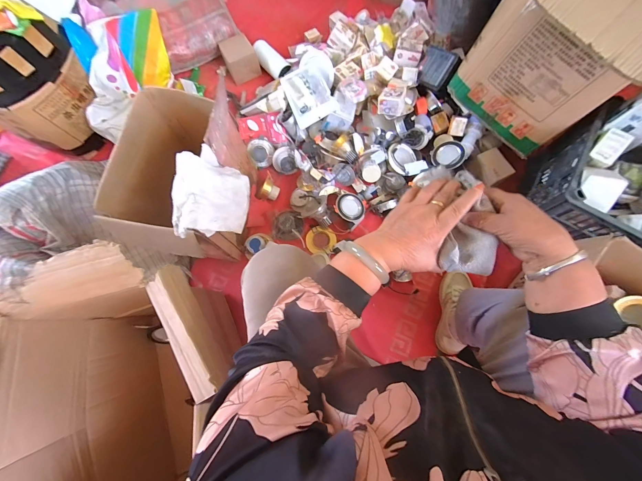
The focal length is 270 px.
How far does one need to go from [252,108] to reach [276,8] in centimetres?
75.2

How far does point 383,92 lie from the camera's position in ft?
2.762

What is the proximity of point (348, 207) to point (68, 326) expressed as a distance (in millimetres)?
743

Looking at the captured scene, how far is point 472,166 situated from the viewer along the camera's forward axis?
854 millimetres

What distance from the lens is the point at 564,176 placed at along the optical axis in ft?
2.296

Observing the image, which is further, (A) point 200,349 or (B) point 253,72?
(B) point 253,72

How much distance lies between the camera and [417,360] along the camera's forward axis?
1.165 feet

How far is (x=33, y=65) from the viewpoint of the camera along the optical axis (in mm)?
743

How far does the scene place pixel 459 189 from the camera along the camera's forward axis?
373 millimetres

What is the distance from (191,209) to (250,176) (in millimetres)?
426

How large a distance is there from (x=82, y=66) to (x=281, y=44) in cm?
71.8

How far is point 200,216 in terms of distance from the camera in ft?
1.476

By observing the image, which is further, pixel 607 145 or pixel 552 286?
pixel 607 145

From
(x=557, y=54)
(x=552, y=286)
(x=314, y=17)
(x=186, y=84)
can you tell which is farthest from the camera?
(x=314, y=17)

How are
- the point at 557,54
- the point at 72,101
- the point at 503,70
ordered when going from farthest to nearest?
the point at 72,101 → the point at 503,70 → the point at 557,54

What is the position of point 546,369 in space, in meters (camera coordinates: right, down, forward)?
(0.271, 0.155, 0.324)

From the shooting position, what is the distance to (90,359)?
594mm

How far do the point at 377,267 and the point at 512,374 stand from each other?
26.5 cm

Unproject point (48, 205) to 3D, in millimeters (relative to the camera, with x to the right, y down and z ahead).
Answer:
(-743, -95, 735)

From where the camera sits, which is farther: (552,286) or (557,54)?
(557,54)

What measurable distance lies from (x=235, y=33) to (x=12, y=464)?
4.355 feet

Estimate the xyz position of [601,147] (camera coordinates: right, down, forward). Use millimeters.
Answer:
(670, -221, 643)

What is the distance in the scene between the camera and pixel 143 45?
3.141 ft
